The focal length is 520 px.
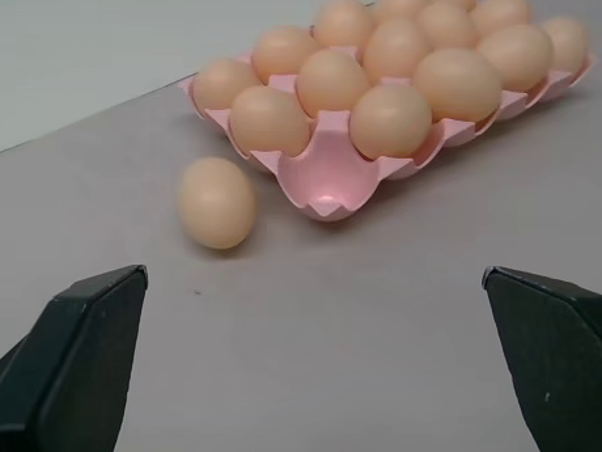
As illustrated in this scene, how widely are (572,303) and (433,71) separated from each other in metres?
0.221

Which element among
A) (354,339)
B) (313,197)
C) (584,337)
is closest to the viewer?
(584,337)

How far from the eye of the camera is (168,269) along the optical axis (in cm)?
24.4

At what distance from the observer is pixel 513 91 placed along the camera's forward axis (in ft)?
1.002

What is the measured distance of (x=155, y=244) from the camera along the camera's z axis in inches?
10.10

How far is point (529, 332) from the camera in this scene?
9.0 cm

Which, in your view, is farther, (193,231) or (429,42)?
(429,42)

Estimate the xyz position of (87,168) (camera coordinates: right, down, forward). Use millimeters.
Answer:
(-126, -34, 298)

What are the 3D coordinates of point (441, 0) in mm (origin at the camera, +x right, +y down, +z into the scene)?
(96, -155, 370)

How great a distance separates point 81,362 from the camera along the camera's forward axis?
6.6cm

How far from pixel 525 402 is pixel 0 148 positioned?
0.326 m

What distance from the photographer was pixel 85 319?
70 mm

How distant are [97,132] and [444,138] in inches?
8.22

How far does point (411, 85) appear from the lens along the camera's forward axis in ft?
0.964

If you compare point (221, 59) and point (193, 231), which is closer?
point (193, 231)

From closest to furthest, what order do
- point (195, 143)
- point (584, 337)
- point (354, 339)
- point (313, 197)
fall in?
point (584, 337)
point (354, 339)
point (313, 197)
point (195, 143)

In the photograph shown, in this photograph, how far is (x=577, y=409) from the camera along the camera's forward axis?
7.6 cm

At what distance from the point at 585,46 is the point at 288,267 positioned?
236 millimetres

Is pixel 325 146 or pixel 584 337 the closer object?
pixel 584 337

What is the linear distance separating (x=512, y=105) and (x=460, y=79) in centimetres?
4.2

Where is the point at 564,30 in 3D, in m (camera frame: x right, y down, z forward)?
(0.159, -0.118, 0.327)

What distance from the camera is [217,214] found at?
24.0cm

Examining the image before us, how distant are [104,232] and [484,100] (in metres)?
0.210
